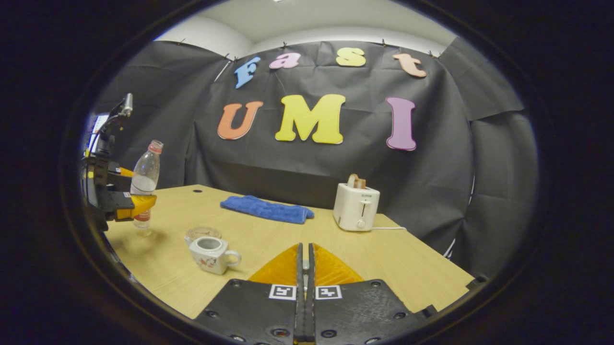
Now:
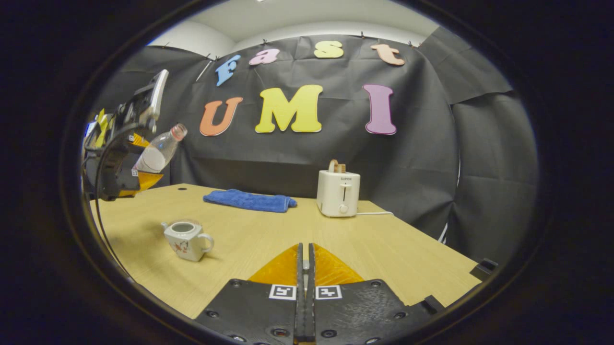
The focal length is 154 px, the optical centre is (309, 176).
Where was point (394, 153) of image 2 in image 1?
[412, 169]
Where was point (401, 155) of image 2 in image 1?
[419, 170]
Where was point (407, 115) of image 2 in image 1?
[427, 131]
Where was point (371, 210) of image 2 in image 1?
[386, 225]
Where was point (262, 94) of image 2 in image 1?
[283, 100]
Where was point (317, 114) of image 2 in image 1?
[339, 125]
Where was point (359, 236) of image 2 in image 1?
[374, 252]
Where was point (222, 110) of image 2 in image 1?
[242, 114]
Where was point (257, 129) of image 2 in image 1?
[277, 137]
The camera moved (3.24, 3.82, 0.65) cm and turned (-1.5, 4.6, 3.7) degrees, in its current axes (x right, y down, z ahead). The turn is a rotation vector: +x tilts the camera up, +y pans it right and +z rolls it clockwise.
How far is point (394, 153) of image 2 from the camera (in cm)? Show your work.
In image 1: (412, 169)
Lens distortion: too large to triangulate
Depth ≈ 65.8 cm
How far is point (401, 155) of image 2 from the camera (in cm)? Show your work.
In image 1: (419, 170)
Lens distortion: too large to triangulate
Depth ≈ 64.9 cm
